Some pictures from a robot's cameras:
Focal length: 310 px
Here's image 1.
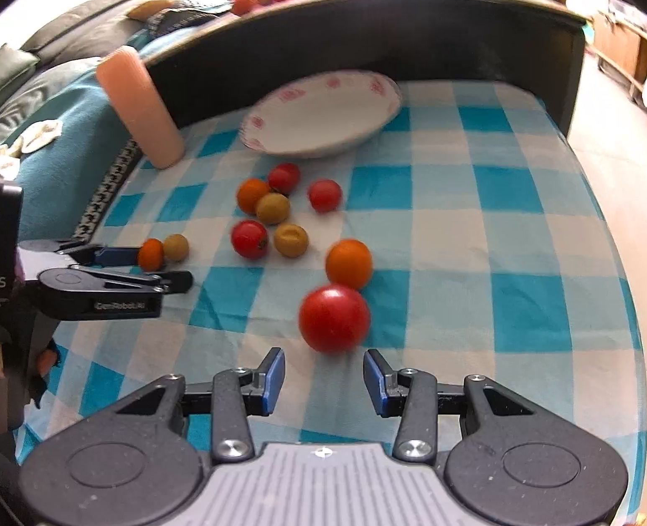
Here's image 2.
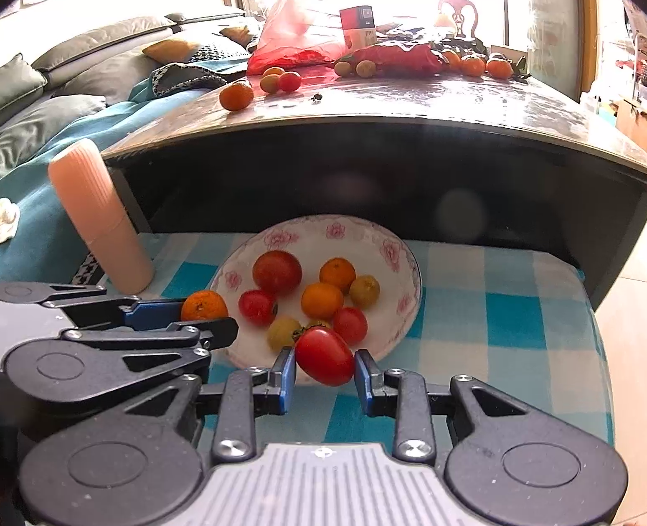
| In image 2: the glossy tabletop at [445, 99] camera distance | 25.3 cm. |
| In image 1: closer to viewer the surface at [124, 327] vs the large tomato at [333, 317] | The large tomato at [333, 317]. |
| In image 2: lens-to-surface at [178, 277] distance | 34.0 cm. |
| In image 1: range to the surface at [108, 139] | 35.3 cm. |
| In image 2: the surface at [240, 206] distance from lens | 33.9 cm. |
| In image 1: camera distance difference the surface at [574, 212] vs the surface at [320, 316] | 2.8 cm. |
